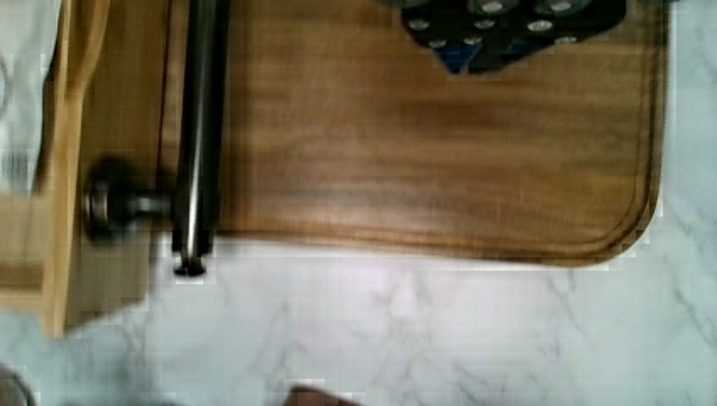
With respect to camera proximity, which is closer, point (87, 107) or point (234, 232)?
point (87, 107)

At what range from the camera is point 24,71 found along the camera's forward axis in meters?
0.314

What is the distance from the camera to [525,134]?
34.0cm

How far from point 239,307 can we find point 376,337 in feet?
0.316

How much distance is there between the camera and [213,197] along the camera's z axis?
280 millimetres

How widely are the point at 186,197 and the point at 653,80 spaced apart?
0.296 metres

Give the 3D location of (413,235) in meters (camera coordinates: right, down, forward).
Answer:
(0.031, 0.025, 0.343)

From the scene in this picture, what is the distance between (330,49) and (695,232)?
0.268 m

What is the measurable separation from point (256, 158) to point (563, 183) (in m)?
0.202

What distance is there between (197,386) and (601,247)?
0.286m

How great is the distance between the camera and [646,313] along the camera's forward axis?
345 millimetres

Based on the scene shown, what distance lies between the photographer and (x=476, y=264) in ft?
1.150

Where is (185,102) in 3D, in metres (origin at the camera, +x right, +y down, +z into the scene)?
(-0.097, -0.051, 0.279)

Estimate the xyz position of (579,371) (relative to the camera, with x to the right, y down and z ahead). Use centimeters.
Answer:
(14.1, 11.6, 34.8)

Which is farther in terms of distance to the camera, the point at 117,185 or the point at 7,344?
the point at 7,344

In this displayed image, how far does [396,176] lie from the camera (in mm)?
343

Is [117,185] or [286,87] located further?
[286,87]

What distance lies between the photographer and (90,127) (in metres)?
0.260

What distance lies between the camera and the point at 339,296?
0.356 m

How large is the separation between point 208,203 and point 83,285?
74 millimetres

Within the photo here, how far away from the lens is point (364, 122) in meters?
0.344
